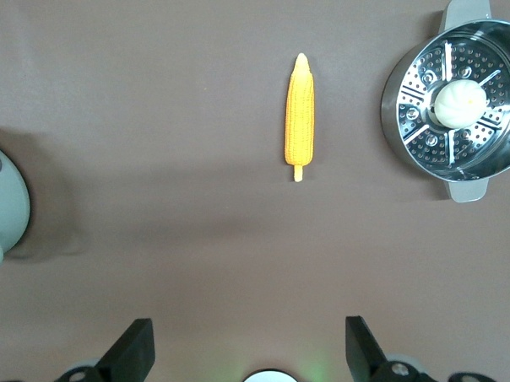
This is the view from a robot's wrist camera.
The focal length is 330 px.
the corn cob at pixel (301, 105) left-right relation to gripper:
right
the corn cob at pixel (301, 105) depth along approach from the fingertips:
0.389 metres
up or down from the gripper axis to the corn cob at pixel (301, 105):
up
